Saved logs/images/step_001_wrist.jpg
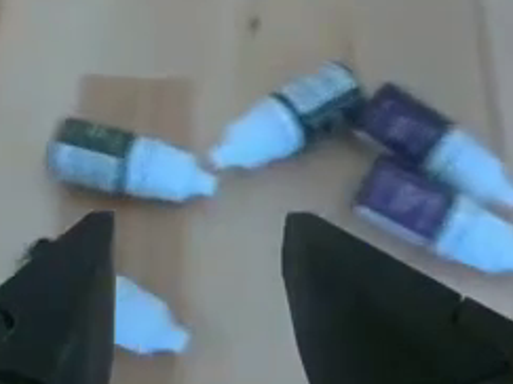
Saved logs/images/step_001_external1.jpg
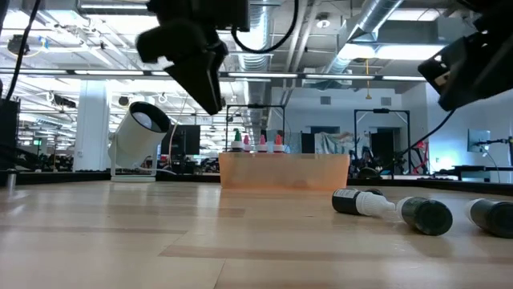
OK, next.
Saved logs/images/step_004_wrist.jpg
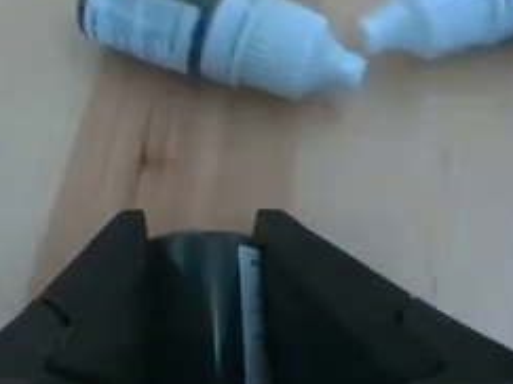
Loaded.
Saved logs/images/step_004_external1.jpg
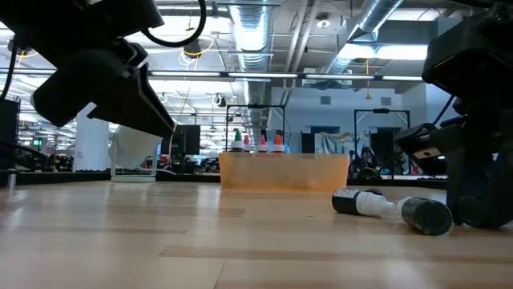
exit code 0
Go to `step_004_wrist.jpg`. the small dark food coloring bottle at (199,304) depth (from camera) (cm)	9.3
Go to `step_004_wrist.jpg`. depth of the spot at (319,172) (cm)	11.9
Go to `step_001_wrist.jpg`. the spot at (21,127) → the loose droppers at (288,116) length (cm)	8.4
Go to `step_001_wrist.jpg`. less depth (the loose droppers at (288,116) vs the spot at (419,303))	spot at (419,303)
